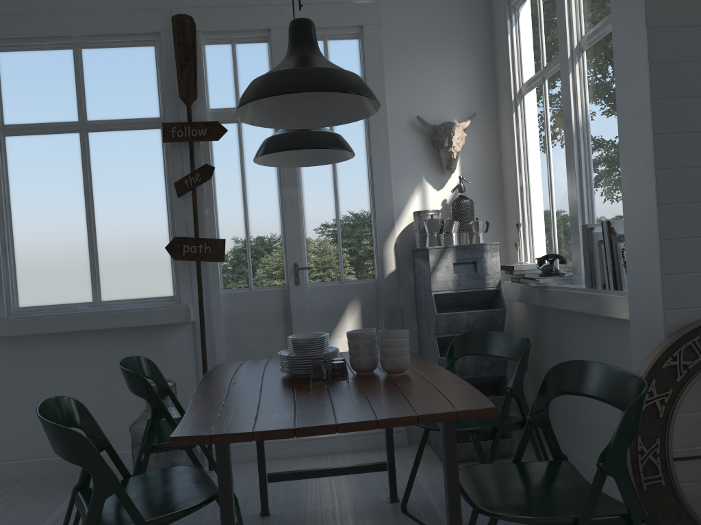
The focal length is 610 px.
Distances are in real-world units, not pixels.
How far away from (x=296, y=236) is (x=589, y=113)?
7.42ft

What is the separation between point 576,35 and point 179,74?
280 centimetres

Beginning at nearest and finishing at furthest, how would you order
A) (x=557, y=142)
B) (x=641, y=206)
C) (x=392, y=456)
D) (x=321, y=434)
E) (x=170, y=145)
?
(x=321, y=434), (x=641, y=206), (x=392, y=456), (x=557, y=142), (x=170, y=145)

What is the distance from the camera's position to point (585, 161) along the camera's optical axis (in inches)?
141

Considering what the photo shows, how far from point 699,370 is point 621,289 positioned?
0.59 m

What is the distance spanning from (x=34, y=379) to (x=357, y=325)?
249 cm

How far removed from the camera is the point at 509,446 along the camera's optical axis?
4212 mm

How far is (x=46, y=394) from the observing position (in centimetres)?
460

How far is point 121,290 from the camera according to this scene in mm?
4705

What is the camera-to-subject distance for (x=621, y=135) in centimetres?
279

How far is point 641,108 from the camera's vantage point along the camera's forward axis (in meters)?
2.61

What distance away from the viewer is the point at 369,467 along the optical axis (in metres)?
3.63

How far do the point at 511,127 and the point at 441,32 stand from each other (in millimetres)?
971

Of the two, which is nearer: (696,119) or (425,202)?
(696,119)

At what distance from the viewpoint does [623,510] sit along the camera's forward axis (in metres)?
2.02

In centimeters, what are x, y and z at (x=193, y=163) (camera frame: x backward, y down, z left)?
(-454, -82, 118)

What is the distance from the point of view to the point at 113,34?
4.63 metres

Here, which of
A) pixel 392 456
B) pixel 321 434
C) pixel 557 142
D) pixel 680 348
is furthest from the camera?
pixel 557 142

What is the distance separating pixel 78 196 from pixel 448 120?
2.95m

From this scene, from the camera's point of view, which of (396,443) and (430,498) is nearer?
(430,498)

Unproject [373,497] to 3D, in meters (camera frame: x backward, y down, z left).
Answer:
(-3.73, 1.38, -0.14)

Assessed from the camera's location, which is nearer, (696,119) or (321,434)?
(321,434)

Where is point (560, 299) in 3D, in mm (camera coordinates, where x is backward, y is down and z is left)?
(-3580, 155, -1238)
